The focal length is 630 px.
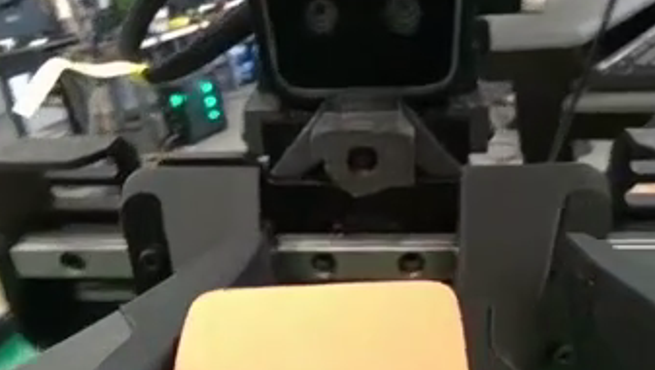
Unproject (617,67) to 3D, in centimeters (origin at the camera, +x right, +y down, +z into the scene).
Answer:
(36.2, -14.7, 76.6)

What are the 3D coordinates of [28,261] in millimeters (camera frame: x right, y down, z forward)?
(-72, 18, 156)

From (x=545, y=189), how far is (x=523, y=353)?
32mm

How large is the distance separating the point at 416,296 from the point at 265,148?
9.2 centimetres

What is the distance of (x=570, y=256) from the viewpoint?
10.0 cm

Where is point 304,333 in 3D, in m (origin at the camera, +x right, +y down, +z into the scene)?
(-0.003, 0.016, 0.070)

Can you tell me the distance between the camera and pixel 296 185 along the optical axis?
15.0cm

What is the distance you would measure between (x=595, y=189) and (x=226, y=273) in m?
0.075

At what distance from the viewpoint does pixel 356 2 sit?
136 millimetres

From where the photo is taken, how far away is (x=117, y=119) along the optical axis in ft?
16.529

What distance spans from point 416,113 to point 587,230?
47 millimetres

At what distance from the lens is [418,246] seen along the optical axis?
0.465ft

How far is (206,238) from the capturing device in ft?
0.448

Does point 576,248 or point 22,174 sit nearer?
point 576,248

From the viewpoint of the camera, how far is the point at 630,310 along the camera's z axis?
8.1cm

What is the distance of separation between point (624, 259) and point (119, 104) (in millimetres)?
5253

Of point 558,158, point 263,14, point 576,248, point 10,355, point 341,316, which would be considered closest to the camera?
point 341,316

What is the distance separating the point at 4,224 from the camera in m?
0.158

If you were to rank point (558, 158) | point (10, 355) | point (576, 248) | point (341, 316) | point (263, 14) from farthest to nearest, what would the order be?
1. point (558, 158)
2. point (10, 355)
3. point (263, 14)
4. point (576, 248)
5. point (341, 316)

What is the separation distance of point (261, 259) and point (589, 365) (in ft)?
0.174

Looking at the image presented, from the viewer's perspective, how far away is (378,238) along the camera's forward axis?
0.148m

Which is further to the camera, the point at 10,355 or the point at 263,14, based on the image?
the point at 10,355
